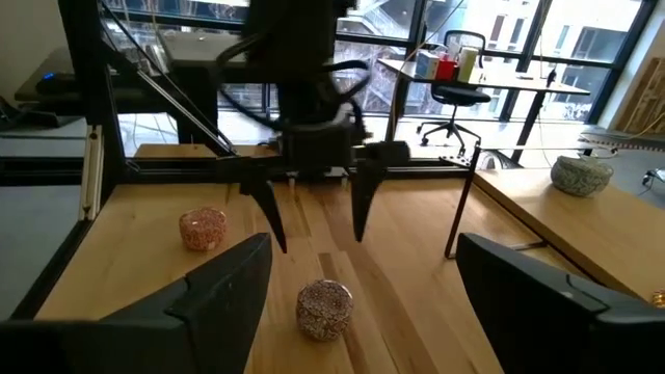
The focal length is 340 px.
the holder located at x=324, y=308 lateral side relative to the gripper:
left
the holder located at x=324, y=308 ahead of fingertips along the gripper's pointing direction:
19.3cm
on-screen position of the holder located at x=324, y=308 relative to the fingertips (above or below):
below
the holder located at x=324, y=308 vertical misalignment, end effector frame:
18.9cm down
